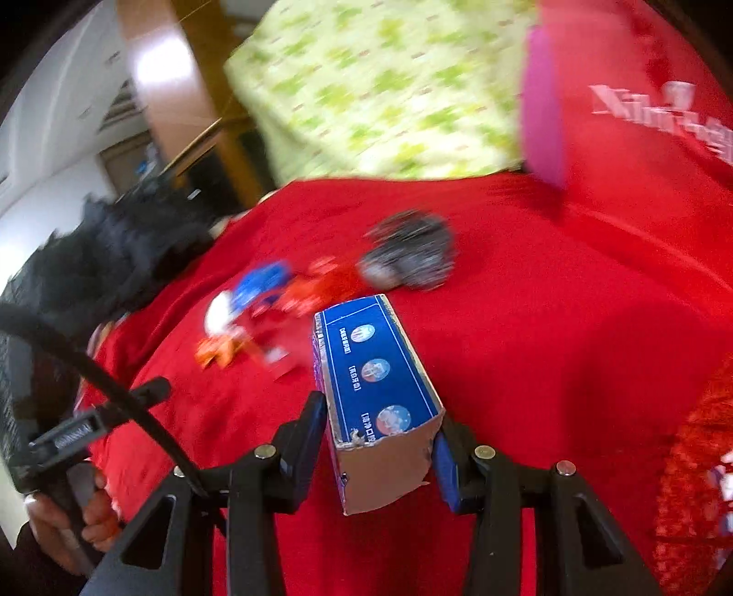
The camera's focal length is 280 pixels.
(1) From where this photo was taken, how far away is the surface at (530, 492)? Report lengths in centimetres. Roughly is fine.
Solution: About 6cm.
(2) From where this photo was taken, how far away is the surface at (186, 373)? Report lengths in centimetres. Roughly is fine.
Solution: About 35cm.
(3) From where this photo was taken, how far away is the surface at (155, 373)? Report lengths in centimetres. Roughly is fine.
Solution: About 39cm.
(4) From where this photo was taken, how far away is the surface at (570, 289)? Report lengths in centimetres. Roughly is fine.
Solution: About 22cm.
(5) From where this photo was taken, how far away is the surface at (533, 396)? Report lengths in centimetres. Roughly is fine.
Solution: About 17cm.
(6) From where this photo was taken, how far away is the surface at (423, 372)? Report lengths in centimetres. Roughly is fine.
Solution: About 10cm.
